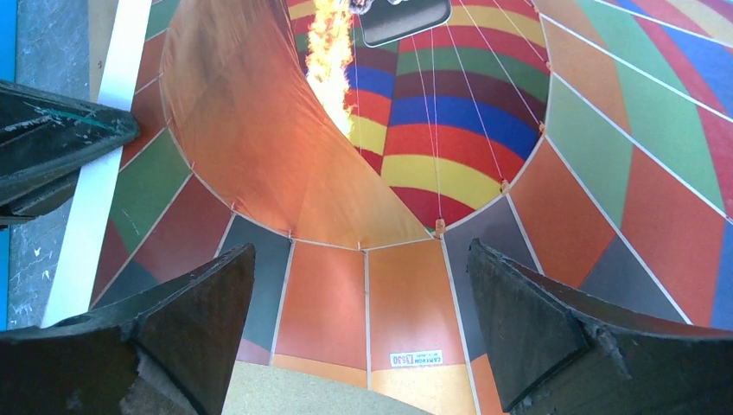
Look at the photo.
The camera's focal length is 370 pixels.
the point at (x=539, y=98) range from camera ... 0.144 m
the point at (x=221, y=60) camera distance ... 0.206 m
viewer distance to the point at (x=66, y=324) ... 0.073 m
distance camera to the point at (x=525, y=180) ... 0.146 m
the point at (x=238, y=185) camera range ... 0.199 m
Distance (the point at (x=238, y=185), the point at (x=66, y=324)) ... 0.132 m
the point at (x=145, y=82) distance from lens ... 0.195 m
